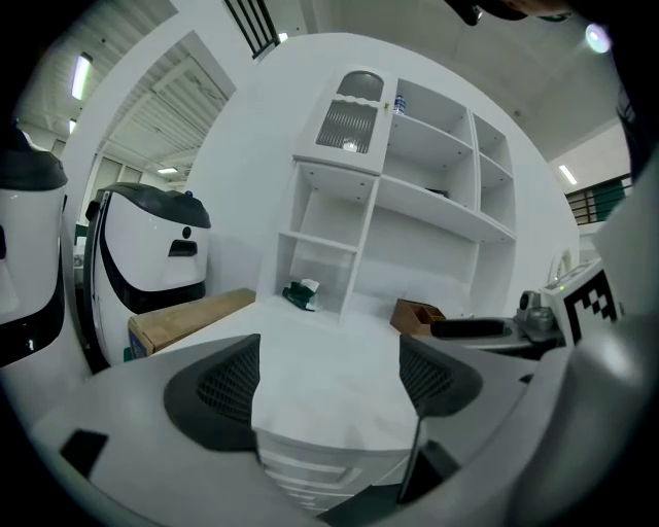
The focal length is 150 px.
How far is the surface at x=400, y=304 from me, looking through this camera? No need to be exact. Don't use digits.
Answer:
Fifty-eight centimetres.
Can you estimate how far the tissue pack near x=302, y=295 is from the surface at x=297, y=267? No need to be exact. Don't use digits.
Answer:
Twenty-nine centimetres.
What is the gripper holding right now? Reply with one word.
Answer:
Nothing
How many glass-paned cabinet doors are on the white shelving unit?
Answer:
Just one
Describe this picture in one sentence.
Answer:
A fisheye view shows an open gripper in front of a white desk with shelves above it, with white-and-black machines standing to the left in a large indoor space.
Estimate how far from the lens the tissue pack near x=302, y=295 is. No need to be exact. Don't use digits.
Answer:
Fifty-two centimetres.
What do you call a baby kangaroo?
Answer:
A joey
